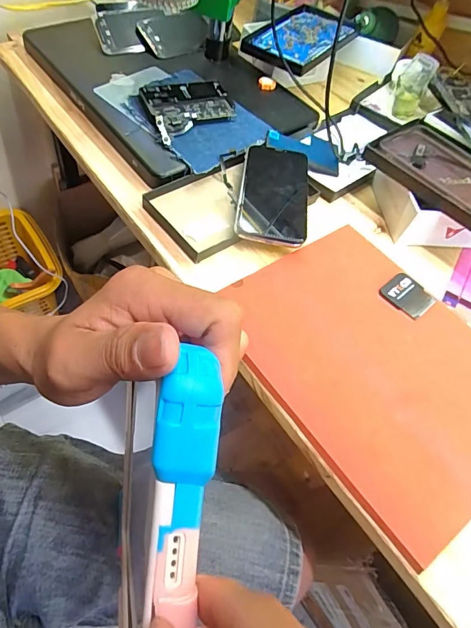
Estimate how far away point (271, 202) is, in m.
0.426
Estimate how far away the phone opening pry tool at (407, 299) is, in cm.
38.1
